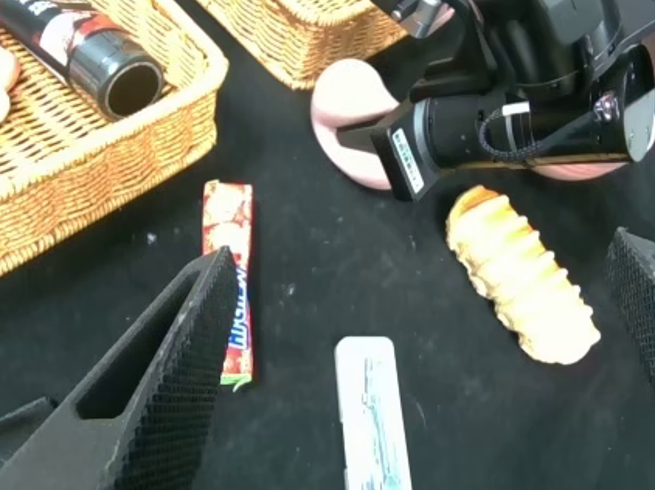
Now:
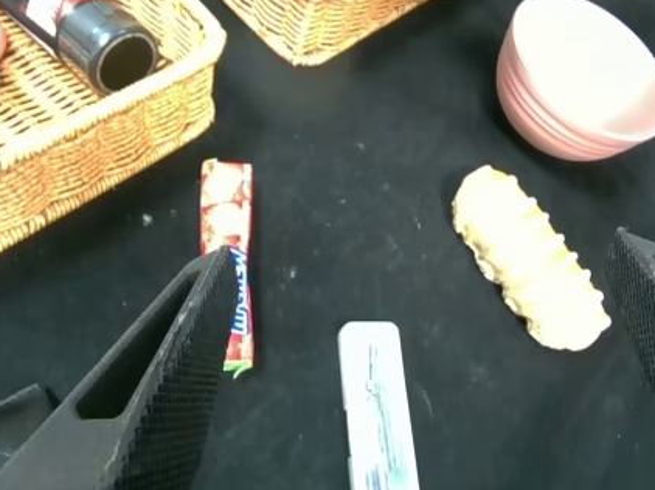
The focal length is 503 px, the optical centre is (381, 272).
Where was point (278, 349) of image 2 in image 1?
[276, 364]
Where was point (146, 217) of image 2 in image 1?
[150, 236]
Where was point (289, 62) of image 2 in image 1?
[288, 87]
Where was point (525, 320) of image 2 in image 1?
[517, 334]
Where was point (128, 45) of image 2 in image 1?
[135, 73]
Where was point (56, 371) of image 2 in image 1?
[62, 384]
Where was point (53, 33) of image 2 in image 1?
[64, 62]
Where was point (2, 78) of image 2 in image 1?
[15, 104]
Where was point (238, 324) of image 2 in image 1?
[237, 339]
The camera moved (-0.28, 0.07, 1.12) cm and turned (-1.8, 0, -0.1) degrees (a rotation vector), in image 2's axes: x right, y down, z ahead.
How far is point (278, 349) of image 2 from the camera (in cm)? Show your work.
Same point in image 1: (276, 364)
Lens distortion: small
With the camera's turn undone = (276, 364) rotated by (1.8, 0, 0.1) degrees = (276, 348)
Shift in x = 276 - 278 = -2 px, too small to triangulate
Depth ≈ 28.7 cm
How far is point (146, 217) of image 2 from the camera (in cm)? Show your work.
Same point in image 1: (150, 236)
Lens distortion: small
With the camera's turn undone = (150, 236) rotated by (1.8, 0, 0.1) degrees = (149, 220)
Shift in x = 149 - 146 = 3 px, too small to triangulate
Depth ≈ 29.4 cm
